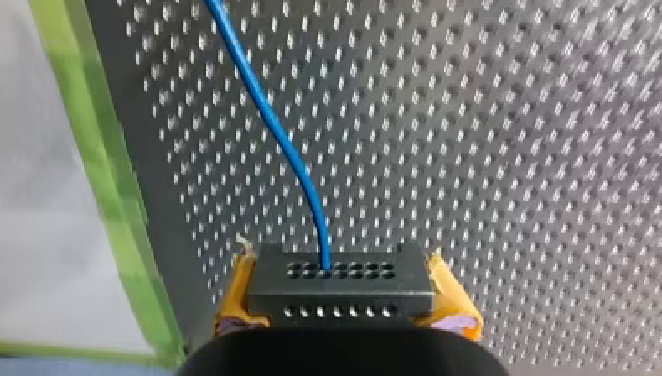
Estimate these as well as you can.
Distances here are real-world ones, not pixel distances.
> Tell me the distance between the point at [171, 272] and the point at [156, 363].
Approximately 168 millimetres
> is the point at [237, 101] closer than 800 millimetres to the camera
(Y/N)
Y
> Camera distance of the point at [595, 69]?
Approximately 312 millimetres
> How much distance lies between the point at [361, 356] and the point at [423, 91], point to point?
Approximately 283 millimetres
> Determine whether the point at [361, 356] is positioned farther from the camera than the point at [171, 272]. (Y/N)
N
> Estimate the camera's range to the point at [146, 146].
Approximately 393 millimetres
